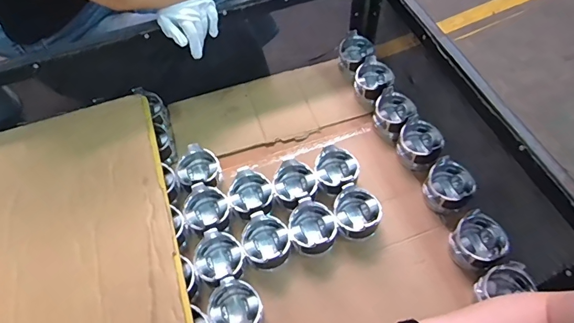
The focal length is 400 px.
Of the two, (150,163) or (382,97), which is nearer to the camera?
(150,163)

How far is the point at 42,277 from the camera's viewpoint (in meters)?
0.656

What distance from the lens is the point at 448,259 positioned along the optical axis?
2.415ft

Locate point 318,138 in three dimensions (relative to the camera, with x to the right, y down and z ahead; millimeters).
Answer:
(71, -52, 899)

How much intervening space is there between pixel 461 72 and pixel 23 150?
84.5 centimetres

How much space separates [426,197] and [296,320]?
0.344m

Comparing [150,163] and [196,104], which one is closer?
[150,163]

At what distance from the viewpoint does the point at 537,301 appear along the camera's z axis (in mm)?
407

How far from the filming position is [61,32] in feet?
2.874

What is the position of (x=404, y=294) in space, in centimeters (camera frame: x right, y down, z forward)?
(20.6, 23.2, 70.4)

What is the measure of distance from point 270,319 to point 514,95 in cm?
123.9

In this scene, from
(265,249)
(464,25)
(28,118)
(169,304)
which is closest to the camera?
(169,304)

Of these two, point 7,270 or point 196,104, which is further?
point 196,104

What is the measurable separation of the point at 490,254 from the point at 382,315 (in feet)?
0.732

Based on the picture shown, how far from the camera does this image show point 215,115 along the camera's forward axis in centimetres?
96.0

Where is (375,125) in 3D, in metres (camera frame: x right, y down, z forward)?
(0.201, -0.082, 0.914)

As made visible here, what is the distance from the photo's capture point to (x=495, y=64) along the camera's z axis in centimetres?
157.8

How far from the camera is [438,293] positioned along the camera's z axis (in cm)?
69.9

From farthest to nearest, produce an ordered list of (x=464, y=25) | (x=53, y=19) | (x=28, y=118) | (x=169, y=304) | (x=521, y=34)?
(x=464, y=25) → (x=521, y=34) → (x=28, y=118) → (x=53, y=19) → (x=169, y=304)

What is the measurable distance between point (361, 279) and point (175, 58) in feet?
1.960

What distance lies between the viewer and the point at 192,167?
830 mm

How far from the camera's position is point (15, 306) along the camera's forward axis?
633 mm

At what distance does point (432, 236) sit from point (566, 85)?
1150 mm
